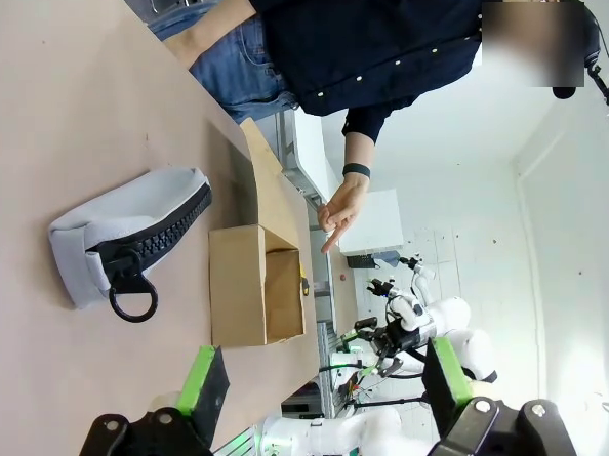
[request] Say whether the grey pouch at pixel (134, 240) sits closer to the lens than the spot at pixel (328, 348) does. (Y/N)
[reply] Y
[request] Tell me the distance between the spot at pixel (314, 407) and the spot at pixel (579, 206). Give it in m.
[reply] 2.333 m
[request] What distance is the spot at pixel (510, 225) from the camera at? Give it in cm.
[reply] 320.2 cm
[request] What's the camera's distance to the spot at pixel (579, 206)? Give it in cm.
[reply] 215.8 cm
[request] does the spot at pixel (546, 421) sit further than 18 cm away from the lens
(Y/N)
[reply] N
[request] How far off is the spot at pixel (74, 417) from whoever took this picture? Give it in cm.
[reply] 25.5 cm
